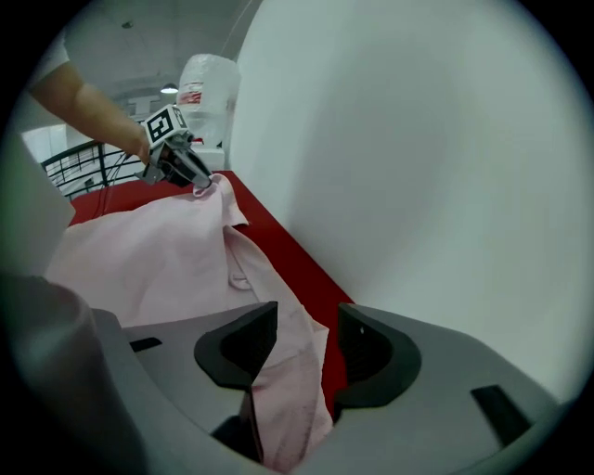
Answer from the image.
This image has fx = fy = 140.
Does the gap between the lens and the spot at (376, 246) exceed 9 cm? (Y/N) Y.
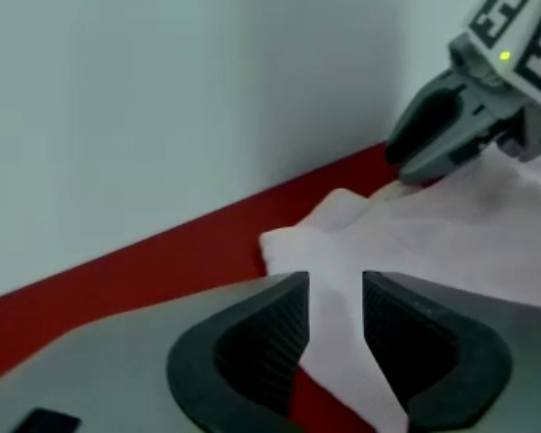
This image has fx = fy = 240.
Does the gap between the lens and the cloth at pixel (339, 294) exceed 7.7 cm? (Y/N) Y.
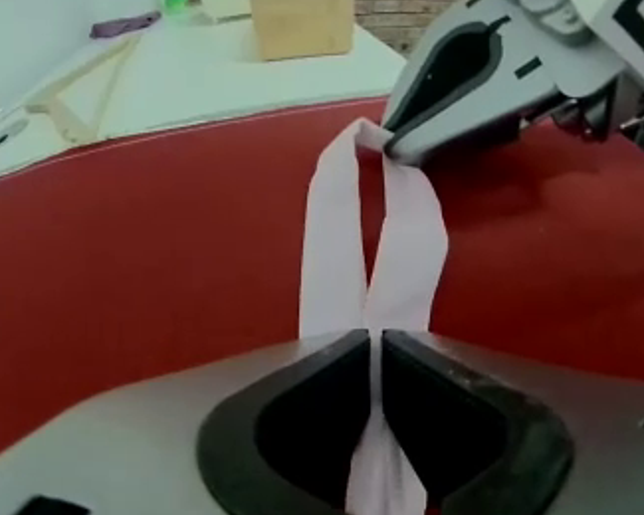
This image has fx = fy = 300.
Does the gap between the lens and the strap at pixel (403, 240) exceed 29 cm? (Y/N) N.
